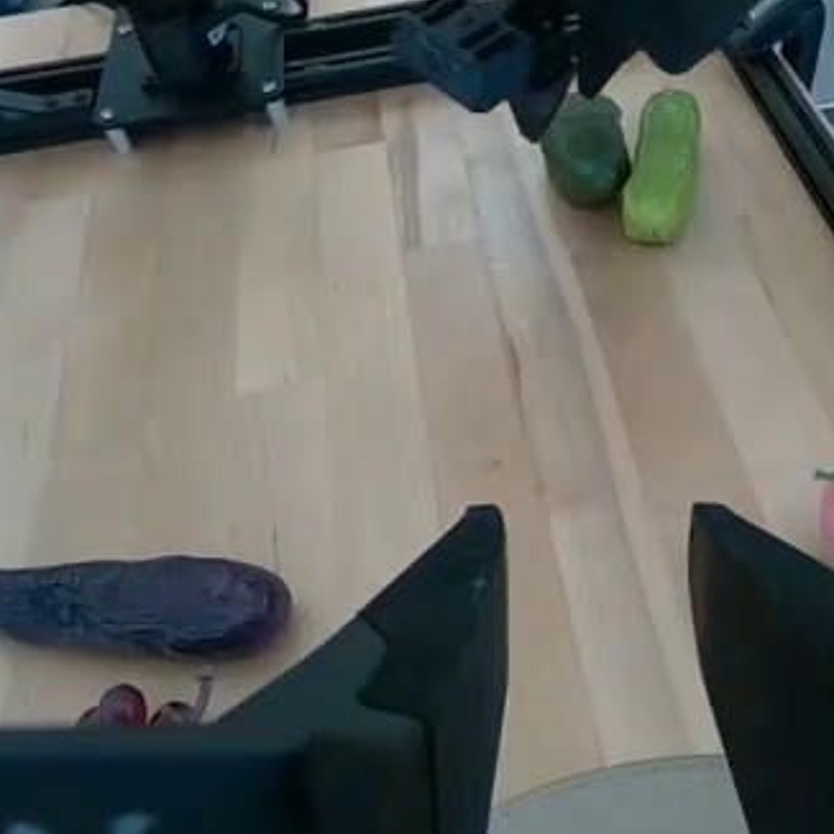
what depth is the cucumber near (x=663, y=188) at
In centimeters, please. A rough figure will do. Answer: The cucumber near (x=663, y=188) sits about 45 cm away.
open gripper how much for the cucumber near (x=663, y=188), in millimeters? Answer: Around 35 mm, I'd say.
